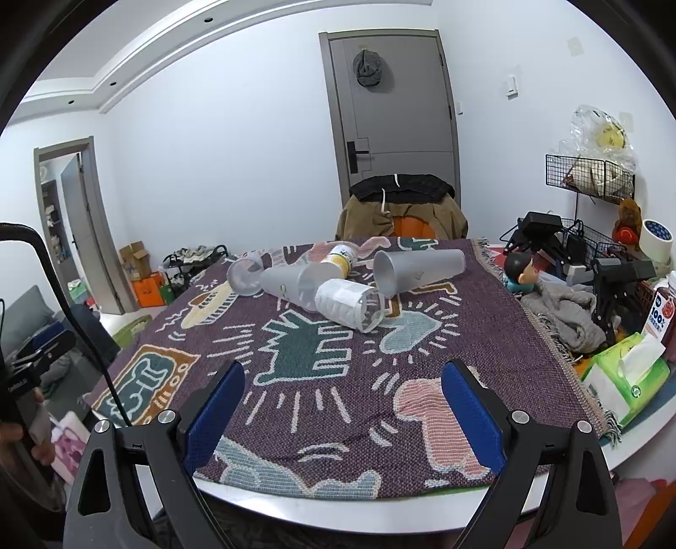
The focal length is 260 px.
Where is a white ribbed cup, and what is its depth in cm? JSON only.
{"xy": [349, 305], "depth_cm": 37.2}
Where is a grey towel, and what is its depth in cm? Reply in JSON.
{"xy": [564, 314], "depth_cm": 29.8}
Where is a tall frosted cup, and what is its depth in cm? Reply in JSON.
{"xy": [421, 268], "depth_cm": 45.1}
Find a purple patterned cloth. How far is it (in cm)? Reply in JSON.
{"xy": [304, 338], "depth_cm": 40.0}
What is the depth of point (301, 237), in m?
1.987
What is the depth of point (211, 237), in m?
2.026
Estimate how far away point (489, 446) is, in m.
0.062
